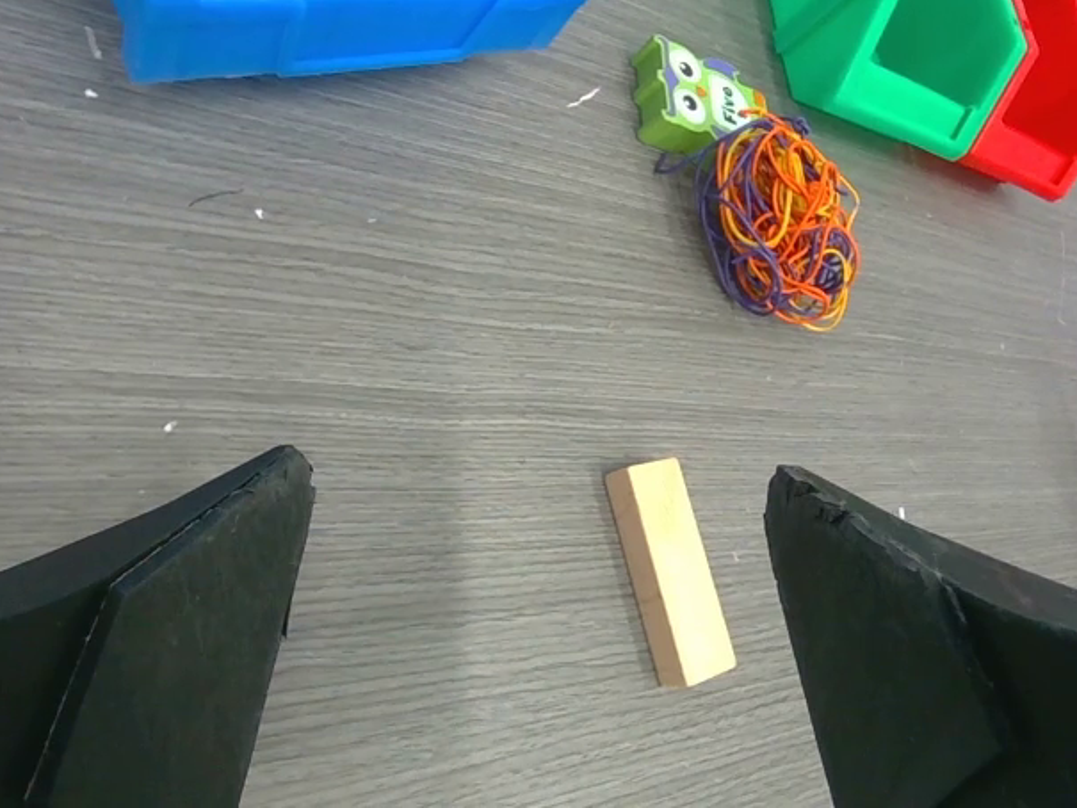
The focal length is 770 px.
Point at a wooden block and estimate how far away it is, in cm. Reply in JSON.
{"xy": [670, 570], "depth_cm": 26.1}
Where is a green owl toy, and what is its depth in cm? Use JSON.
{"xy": [696, 93], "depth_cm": 34.8}
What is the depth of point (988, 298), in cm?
47.8
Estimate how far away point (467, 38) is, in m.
0.261
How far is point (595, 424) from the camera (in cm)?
28.2
